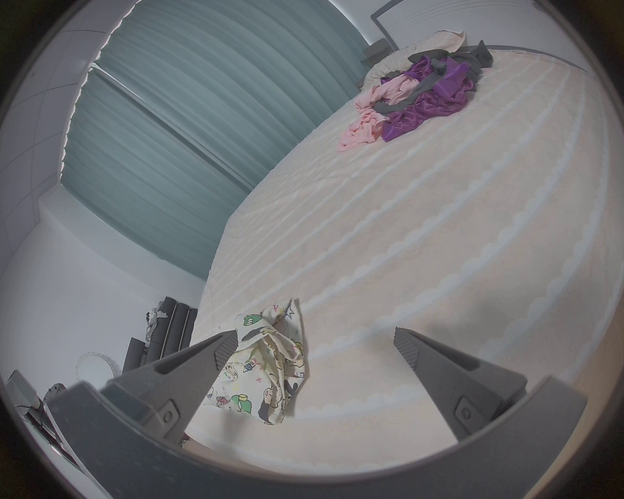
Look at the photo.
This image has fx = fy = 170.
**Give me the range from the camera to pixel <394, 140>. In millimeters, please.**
Somewhere near 330 millimeters.

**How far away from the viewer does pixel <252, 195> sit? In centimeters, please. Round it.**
The camera is 117 centimeters from pixel <252, 195>.

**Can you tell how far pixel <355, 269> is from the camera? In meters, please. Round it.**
Roughly 0.24 meters from the viewpoint.

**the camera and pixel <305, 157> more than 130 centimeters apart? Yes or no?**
no

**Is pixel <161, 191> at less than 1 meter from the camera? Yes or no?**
no

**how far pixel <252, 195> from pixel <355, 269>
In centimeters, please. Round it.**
It comes to 114 centimeters.

